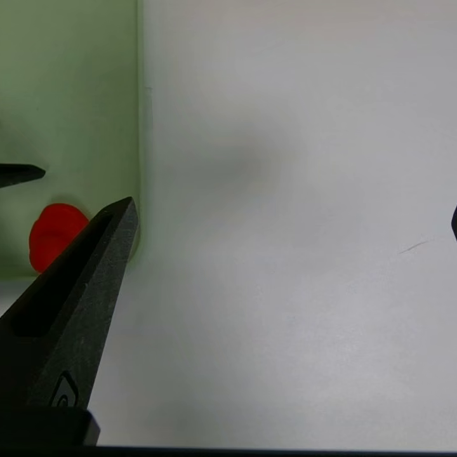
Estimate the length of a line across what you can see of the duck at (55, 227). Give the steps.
Physical span ≈ 4.4 cm
Edges: (29, 256), (74, 207)
Span in pixels = sqrt((74 - 29)^2 + (256 - 207)^2) = 67 px
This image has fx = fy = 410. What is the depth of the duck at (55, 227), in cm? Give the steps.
Depth = focal length * physical span / span in pixels = 410 * 4.4 / 67 = 26.9 cm
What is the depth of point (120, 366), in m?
0.31
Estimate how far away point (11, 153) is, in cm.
30.3
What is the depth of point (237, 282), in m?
0.31
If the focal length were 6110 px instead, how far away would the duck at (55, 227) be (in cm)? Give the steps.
Depth = focal length * physical span / span in pixels = 6110 * 4.4 / 67 = 401.3 cm
